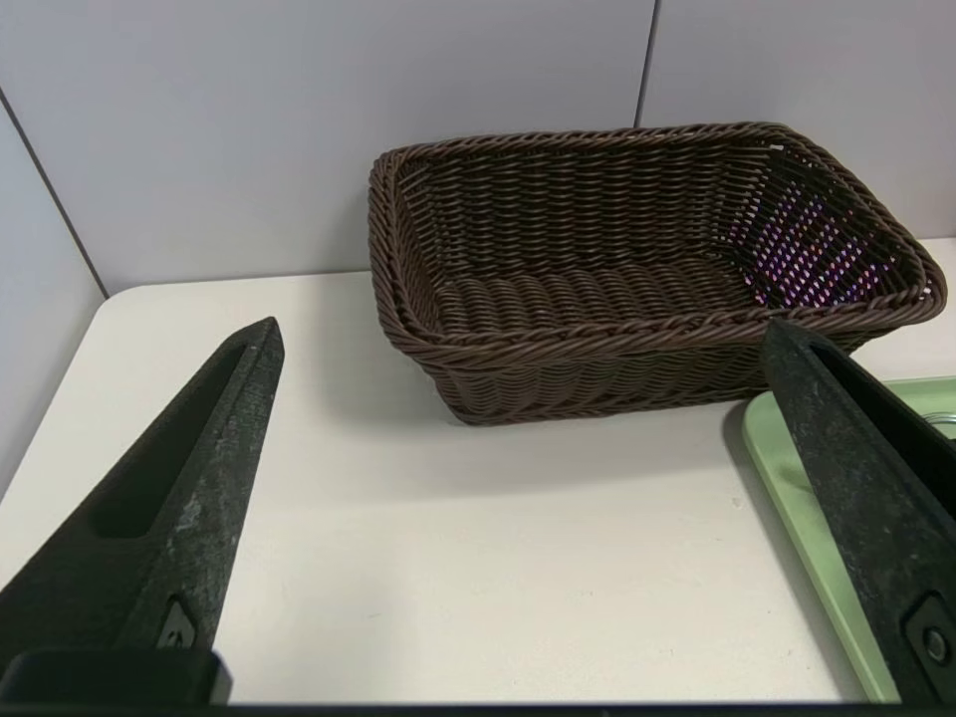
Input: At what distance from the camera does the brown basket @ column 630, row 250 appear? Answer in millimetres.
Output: 485
